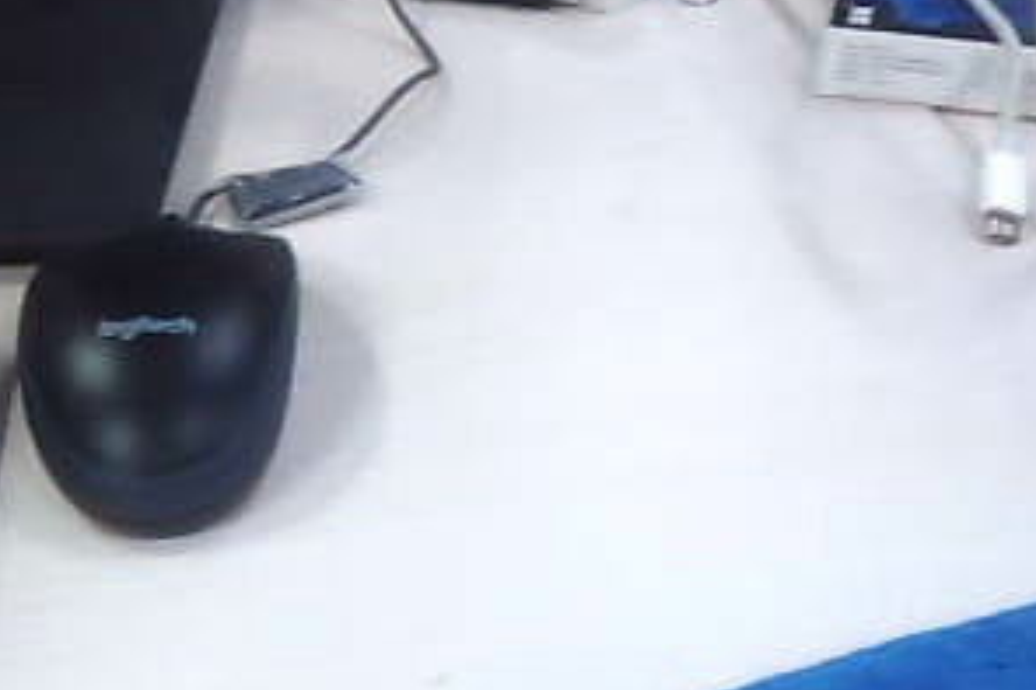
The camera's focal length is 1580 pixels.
> If the camera wanted to lean toward the black mouse, which way would it lean, left or right?
Left.
> The black mouse never gets reached by a sideways scan starting at the image centre if the scan goes which way, left or right?
Right.
